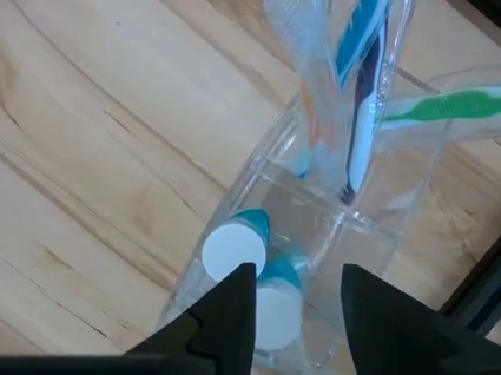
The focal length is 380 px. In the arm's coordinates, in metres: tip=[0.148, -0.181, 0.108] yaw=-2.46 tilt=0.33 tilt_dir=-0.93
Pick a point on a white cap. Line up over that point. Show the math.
White cap: at (237, 250)
Going straight down, the gripper lands at: (277, 239)
Gap right in the picture: about -0.019 m
Gap up in the picture: about 0.005 m (measured parallel to the ground, though from here the point appears below the landing spot)
Picture right, in the arm's axes = (cos(yaw), sin(yaw)) = (cos(-2.46), sin(-2.46)) = (-0.777, -0.630)
Picture up, in the arm's axes = (-sin(yaw), cos(yaw)) = (0.630, -0.777)
Move = gap right * picture right + gap up * picture up = -0.019 * (-0.777, -0.630) + 0.005 * (0.630, -0.777) = (0.018, 0.008) m
Goal = tip + move = (0.148, -0.181) + (0.018, 0.008) = (0.166, -0.173) m
Distance to move = sqrt(0.018^2 + 0.008^2) = 0.01970 m
Already lined up (within 0.02 m)? 0.01970 < 0.02, so yes
